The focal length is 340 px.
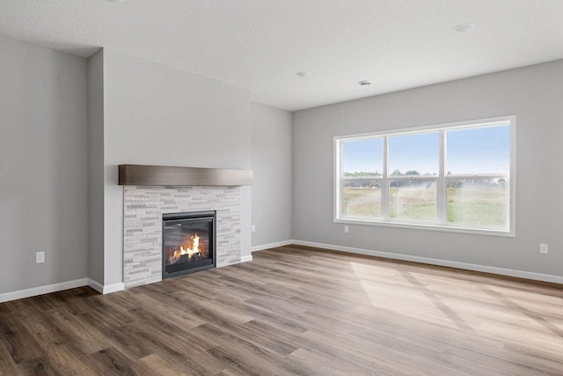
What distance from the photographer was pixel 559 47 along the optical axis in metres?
3.66

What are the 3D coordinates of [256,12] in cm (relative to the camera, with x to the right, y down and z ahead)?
(-22, -151, 292)

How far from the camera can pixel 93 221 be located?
3855 mm

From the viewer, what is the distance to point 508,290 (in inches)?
146

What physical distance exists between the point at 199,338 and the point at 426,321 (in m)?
1.87

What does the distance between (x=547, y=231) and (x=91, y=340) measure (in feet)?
16.1

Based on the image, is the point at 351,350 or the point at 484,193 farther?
the point at 484,193

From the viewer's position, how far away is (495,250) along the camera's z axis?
4430mm

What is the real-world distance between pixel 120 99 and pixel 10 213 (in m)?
1.60

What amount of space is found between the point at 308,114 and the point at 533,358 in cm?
511

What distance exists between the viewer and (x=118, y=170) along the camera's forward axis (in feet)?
12.3

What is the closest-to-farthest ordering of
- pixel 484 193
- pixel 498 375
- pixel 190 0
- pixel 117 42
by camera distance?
pixel 498 375 < pixel 190 0 < pixel 117 42 < pixel 484 193

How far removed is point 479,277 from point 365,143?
2.72 m

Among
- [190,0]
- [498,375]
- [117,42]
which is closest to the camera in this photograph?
[498,375]

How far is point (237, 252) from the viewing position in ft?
16.6

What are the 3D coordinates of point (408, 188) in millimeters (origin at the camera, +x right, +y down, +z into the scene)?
(2025, 0, 5383)

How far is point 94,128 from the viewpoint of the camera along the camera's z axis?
383 cm

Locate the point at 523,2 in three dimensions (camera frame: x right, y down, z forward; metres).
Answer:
(1.97, -1.51, 2.75)

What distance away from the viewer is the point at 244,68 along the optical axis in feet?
14.1

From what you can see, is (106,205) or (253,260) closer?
(106,205)

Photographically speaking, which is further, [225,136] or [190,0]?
[225,136]

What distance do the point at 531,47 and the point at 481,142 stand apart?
1359mm

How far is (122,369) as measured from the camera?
213 centimetres
